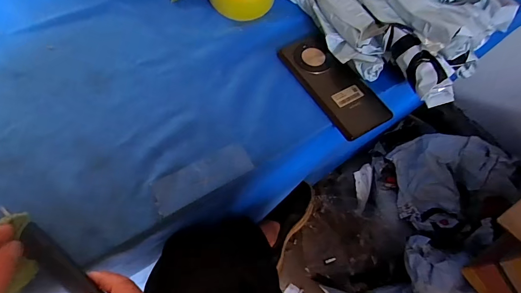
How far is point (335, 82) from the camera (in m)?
0.45
